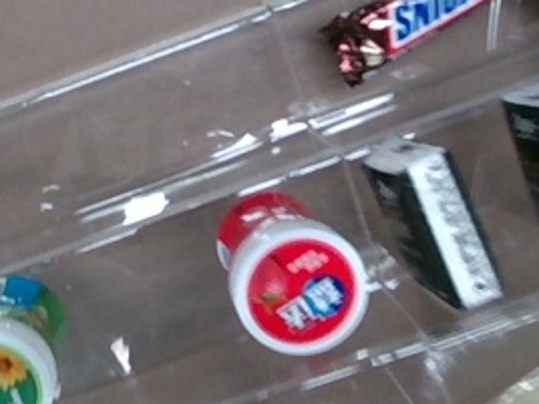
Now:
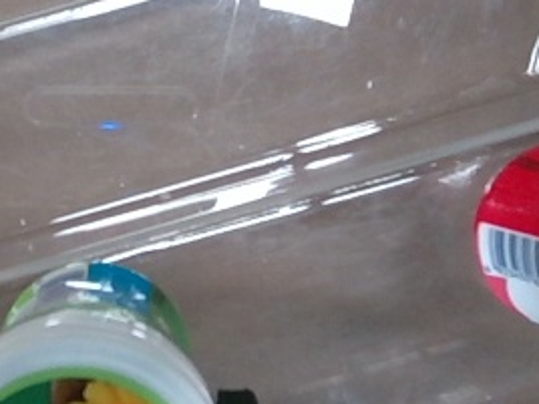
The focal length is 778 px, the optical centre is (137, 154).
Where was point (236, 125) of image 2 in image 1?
[106, 172]
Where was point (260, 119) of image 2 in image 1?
[121, 168]
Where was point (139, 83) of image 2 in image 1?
[46, 151]
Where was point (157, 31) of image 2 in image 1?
[54, 118]
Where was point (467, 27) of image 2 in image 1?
[245, 102]
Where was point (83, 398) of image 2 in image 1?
out of view
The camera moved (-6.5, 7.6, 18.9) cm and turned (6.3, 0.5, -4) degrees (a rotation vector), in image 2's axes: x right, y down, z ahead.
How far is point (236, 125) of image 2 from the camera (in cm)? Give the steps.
Match in image 1: (106, 172)
Lens distortion: small
Without the rotation = (106, 172) rotated by (-6.3, -0.5, 4) degrees = (95, 256)
Shift in x = 95 - 236 = -141 px
Pixels from centre = 95 - 137 = -42 px
Depth = (focal length · move right - pixels from centre · move ahead) / shift = (778 · (-6.5) - (-42) · 18.9) / (-141) = (-5057 - (-793.8)) / (-141) = -4263.2 / (-141) = 30.2 cm
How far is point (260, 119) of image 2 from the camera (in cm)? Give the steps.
Match in image 1: (121, 168)
Lens distortion: small
Without the rotation = (121, 168) rotated by (-6.3, -0.5, 4) degrees = (110, 253)
Shift in x = 110 - 260 = -150 px
Pixels from centre = 110 - 137 = -27 px
Depth = (focal length · move right - pixels from centre · move ahead) / shift = (778 · (-6.5) - (-27) · 18.9) / (-150) = (-5057 - (-510.3)) / (-150) = -4546.7 / (-150) = 30.3 cm
